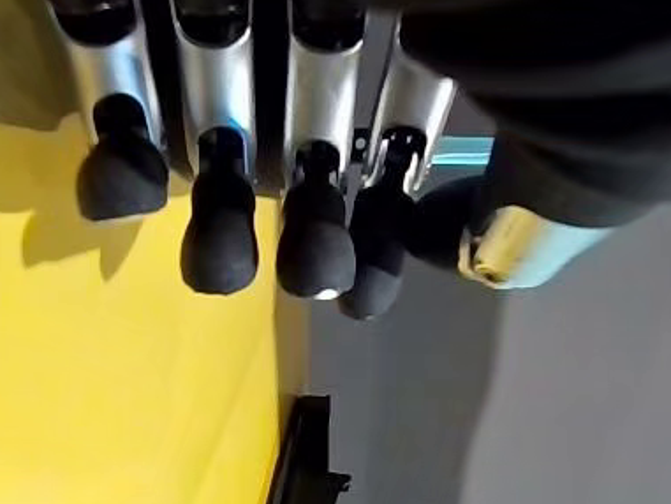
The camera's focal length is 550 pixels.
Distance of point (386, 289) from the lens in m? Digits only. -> 0.125
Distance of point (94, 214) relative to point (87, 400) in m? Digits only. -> 0.068
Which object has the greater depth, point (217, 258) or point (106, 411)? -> point (106, 411)
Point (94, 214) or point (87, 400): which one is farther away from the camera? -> point (87, 400)
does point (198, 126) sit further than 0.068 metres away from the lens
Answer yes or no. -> Yes.
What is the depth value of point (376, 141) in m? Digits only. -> 0.130
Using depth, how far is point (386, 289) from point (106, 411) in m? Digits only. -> 0.091
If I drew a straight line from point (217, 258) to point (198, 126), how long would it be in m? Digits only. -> 0.030
